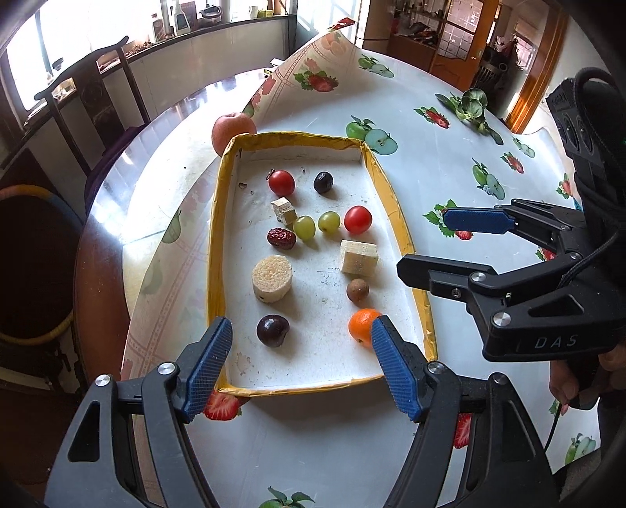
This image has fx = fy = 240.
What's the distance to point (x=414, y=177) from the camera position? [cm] approximately 33.2cm
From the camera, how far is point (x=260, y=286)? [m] approximately 0.204m
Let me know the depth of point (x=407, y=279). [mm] approximately 124mm
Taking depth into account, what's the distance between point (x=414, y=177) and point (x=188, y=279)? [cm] approximately 34.4cm
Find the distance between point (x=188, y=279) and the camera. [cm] approximately 23.2cm
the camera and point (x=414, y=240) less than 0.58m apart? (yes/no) yes
